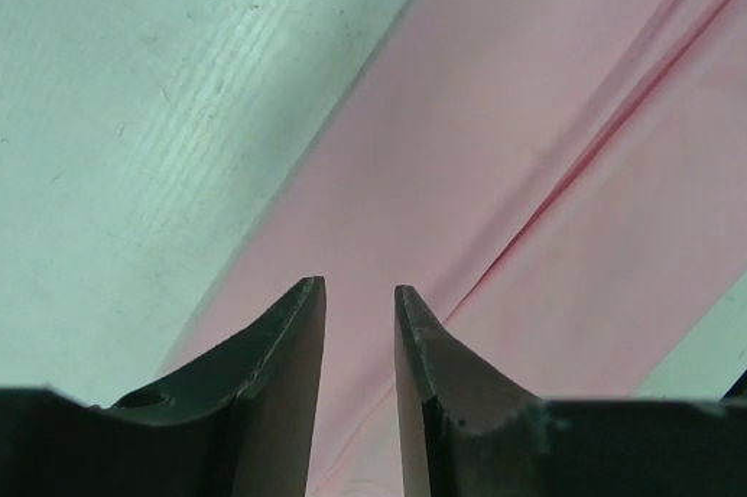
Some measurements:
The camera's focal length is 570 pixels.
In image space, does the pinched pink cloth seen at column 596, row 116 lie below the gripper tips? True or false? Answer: false
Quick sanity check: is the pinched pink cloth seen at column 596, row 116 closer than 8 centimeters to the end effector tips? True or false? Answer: false
